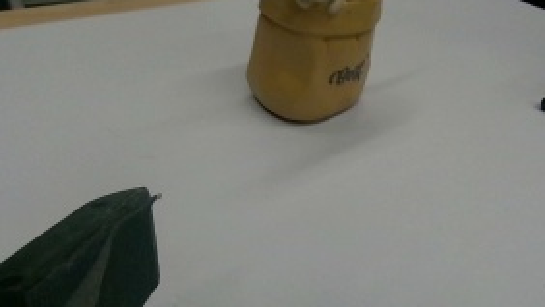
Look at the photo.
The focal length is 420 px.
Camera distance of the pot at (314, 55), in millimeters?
251
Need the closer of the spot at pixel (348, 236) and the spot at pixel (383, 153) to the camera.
spot at pixel (348, 236)
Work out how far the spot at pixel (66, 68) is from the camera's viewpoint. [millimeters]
320
